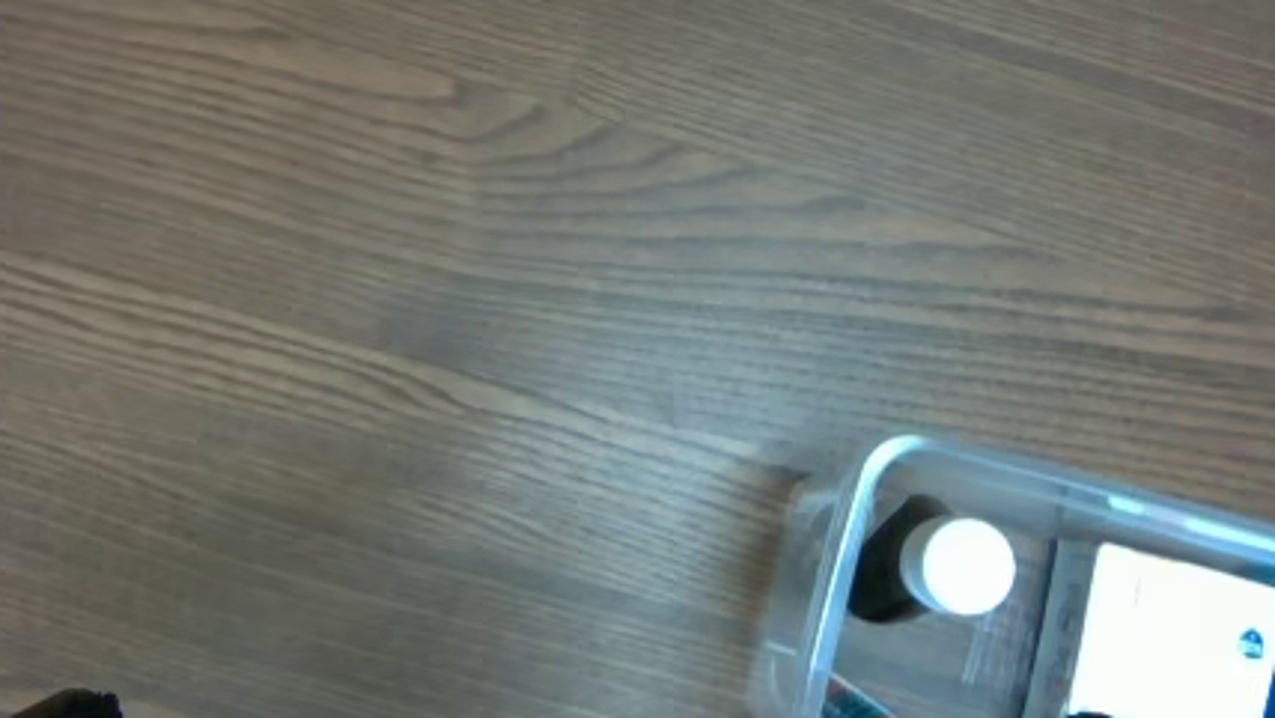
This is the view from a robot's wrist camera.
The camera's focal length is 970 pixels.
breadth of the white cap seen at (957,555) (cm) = 3.4
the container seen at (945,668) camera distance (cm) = 41.2
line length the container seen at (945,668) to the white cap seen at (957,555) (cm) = 13.8
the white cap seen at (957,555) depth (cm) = 29.7
